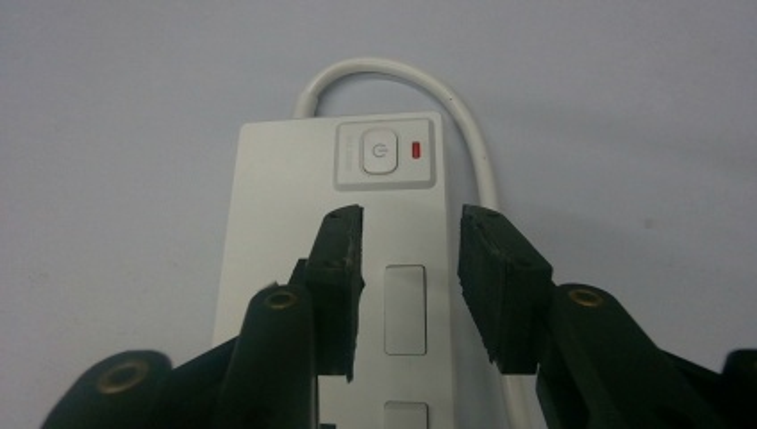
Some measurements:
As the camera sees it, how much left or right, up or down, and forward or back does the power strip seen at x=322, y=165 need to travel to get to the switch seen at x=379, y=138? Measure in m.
0.022 right / 0.010 up / 0.002 back
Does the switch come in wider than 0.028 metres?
No
